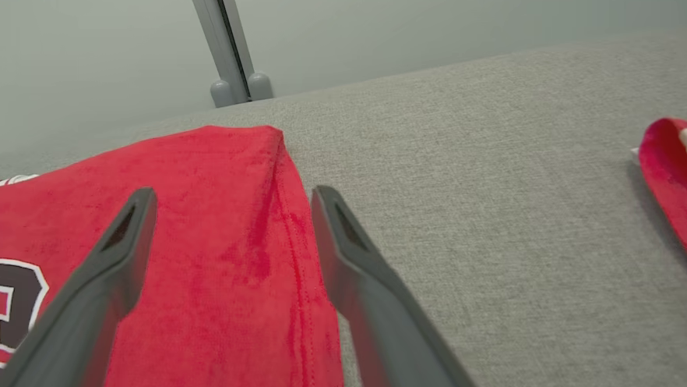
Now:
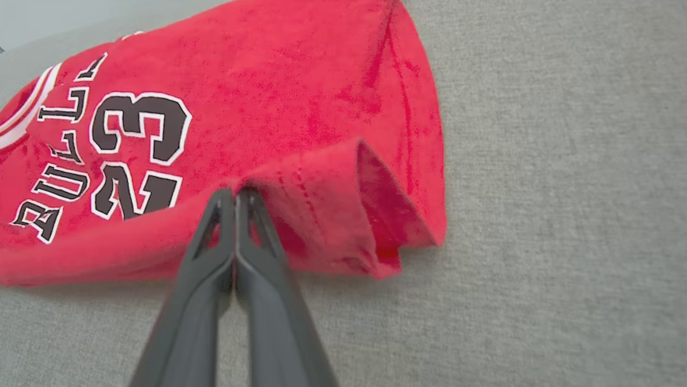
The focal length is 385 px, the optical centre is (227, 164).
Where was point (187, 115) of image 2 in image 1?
[43, 287]
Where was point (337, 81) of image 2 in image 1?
[222, 240]
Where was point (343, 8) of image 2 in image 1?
[227, 160]
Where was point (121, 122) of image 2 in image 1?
out of view
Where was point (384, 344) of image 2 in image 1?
out of view
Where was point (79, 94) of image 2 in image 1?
out of view
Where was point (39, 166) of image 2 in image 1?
out of view
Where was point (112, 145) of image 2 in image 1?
out of view
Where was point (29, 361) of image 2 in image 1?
out of view
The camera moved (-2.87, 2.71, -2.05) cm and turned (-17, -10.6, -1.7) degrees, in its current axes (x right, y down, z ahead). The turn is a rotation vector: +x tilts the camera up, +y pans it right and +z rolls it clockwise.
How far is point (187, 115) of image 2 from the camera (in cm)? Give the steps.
Same point in image 1: (43, 287)
Lens distortion: small
Without the rotation = (43, 287) rotated by (17, 10.6, 1.7) degrees = (129, 161)
Disparity in x = 129 - 187 = -58 px
Pixels from centre = 129 - 227 = -98 px
Depth = (focal length × move right - pixels from centre × move ahead) / disparity = (385 × (-2.87) - (-98) × (-2.05)) / (-58) = (-1104.95 - 200.9) / (-58) = -1305.85 / (-58) = 22.5 cm
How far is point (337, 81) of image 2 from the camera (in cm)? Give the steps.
Same point in image 1: (222, 240)
Lens distortion: small
Without the rotation = (222, 240) rotated by (17, 10.6, 1.7) degrees = (293, 126)
Disparity in y = 126 - 81 = 45 px
Pixels from centre = 126 - 164 = -38 px
Depth = (focal length × move down - pixels from centre × move ahead) / disparity = (385 × 2.71 - (-38) × (-2.05)) / 45 = (1043.35 - 77.9) / 45 = 965.45 / 45 = 21.5 cm
